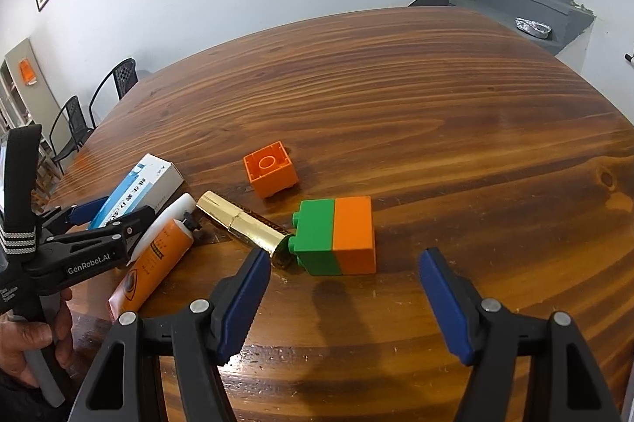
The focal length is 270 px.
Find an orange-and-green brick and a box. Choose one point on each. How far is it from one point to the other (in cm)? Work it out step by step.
Orange-and-green brick: at (333, 241), depth ≈ 12.3 cm
Box: at (154, 178), depth ≈ 19.5 cm
Gap across the image ≈ 16.6 cm
Depth gap = 19.5 - 12.3 = 7.2 cm
Straight-line distance = √(gap across the image² + depth gap²) = √(16.6² + 7.2²) = 18.1 cm
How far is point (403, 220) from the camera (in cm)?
16.1
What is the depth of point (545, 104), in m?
0.222
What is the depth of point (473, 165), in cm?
18.1
